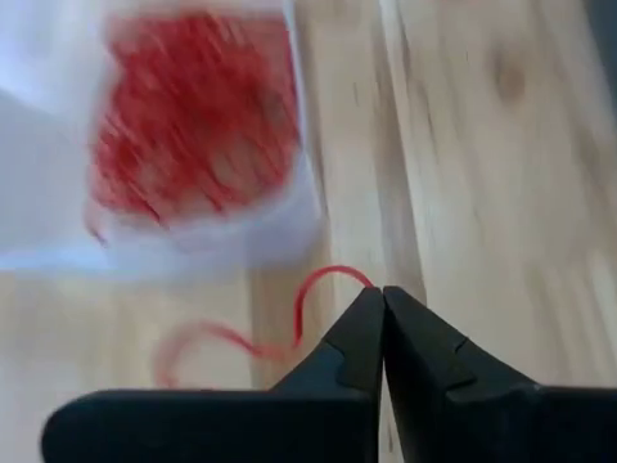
Could you estimate how far the surface at column 151, row 270 is from the camera?
A) 228 mm
B) 121 mm
-> A
Any idea how far the surface at column 151, row 270 is from the surface at column 459, row 184?
A) 363 mm
B) 168 mm
C) 78 mm
D) 36 mm
-> B
Checking: how far is the surface at column 327, row 315 from the surface at column 188, row 318?
A) 35 mm
B) 71 mm
-> B
Which is nearer in depth, the surface at column 531, row 52 or the surface at column 10, row 192?
A) the surface at column 531, row 52
B) the surface at column 10, row 192
-> A
please estimate depth for the surface at column 327, row 315
A) 728 mm
B) 384 mm
C) 203 mm
D) 107 mm
-> C
At what distance from the camera does the surface at column 166, row 282 appear?
A) 224 mm
B) 1000 mm
C) 369 mm
D) 607 mm
-> A
How far off is the surface at column 459, row 184 from whoever took this picture?
A) 352 mm
B) 211 mm
-> B
Would the surface at column 188, row 318 be more than 160 mm from the camera in this shot?
A) No
B) Yes
-> B
